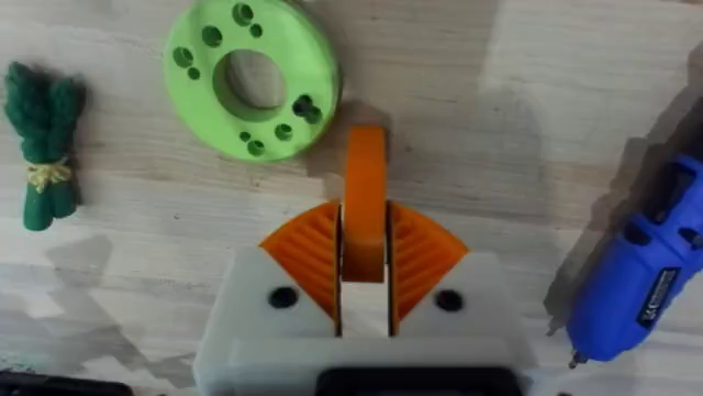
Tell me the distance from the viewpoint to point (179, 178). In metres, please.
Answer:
Around 0.261 metres.
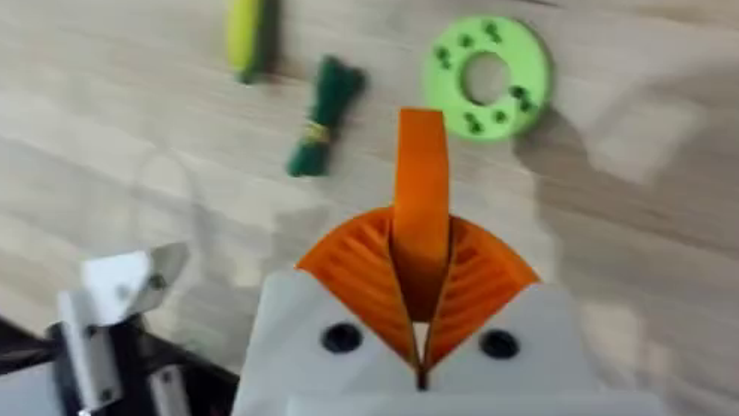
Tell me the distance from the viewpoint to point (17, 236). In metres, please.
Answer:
Around 0.661 metres.
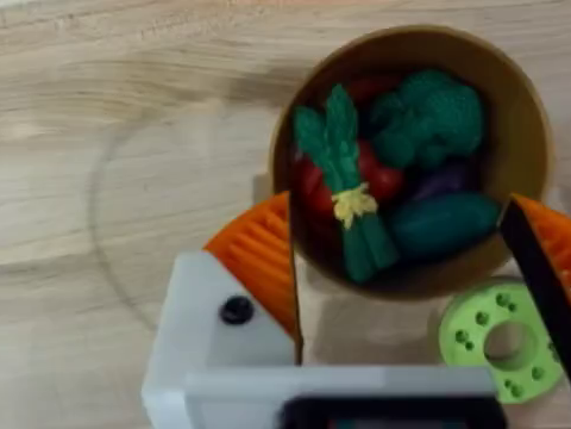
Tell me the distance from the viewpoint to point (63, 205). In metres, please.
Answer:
Around 0.338 metres.
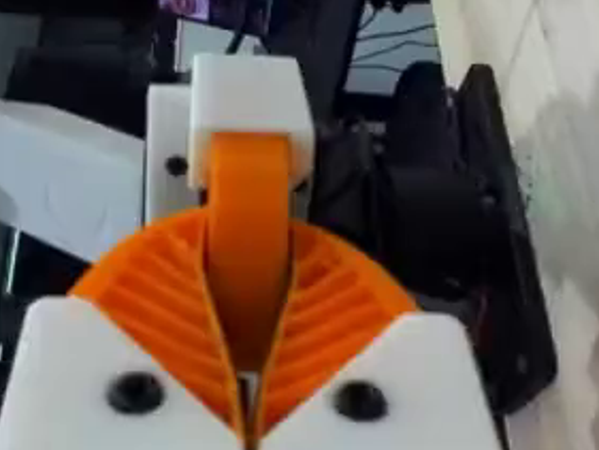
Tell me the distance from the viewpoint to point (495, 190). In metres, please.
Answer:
Around 0.440 metres.
